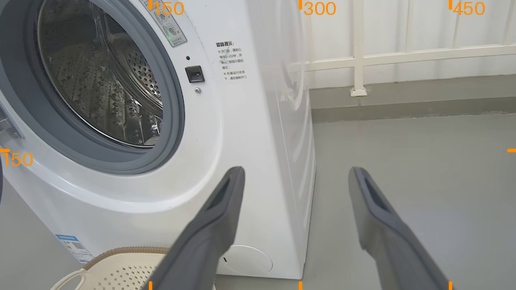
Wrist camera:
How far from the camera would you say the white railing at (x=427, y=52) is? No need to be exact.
0.86 metres
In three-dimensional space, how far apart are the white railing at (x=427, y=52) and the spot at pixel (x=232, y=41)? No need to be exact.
0.88 metres
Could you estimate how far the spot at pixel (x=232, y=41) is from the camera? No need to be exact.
0.29 metres
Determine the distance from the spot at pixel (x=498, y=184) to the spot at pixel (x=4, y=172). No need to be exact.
1.11 metres
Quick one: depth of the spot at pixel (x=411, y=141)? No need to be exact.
0.85 metres
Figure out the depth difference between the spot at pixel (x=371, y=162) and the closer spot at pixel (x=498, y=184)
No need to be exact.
0.19 metres
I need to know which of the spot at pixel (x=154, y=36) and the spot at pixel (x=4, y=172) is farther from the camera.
The spot at pixel (x=4, y=172)
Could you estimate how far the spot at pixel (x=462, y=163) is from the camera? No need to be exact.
0.71 metres
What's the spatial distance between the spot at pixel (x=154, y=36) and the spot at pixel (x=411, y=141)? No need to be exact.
0.85 metres
